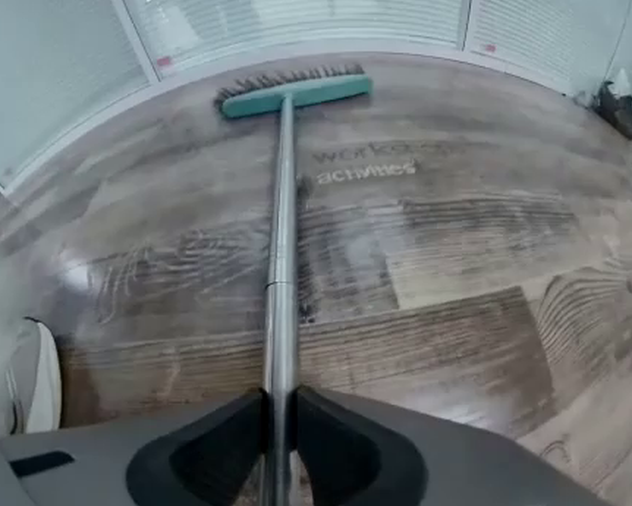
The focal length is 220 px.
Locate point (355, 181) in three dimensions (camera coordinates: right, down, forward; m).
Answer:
(0.038, -0.068, 0.210)

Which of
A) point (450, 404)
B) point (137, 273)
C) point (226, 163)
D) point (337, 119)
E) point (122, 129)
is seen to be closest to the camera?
point (450, 404)

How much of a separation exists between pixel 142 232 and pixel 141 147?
0.245 meters

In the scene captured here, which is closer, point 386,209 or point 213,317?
point 213,317

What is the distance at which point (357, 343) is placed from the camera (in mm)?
129

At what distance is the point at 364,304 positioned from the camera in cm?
14.3

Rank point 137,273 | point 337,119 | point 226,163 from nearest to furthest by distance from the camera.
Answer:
point 137,273, point 226,163, point 337,119

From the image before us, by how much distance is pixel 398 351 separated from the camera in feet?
0.413

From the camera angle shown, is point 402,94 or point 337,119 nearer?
point 337,119

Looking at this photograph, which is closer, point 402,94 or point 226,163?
point 226,163

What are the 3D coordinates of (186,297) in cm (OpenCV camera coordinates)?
(-9.6, 3.2, 14.5)

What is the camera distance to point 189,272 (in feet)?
0.517

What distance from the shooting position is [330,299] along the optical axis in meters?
0.145

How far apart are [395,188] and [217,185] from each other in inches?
6.92

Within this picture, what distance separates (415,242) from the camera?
17.0 cm

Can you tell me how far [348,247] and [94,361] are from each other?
22.8cm

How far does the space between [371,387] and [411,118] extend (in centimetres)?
33.8

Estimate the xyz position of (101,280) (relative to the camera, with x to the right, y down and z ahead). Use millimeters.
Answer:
(-207, 22, 154)

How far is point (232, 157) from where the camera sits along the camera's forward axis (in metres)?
0.244

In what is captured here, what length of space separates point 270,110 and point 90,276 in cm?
32.2

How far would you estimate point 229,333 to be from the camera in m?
0.131

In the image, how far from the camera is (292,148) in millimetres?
221

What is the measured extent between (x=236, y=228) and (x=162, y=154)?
22.6cm
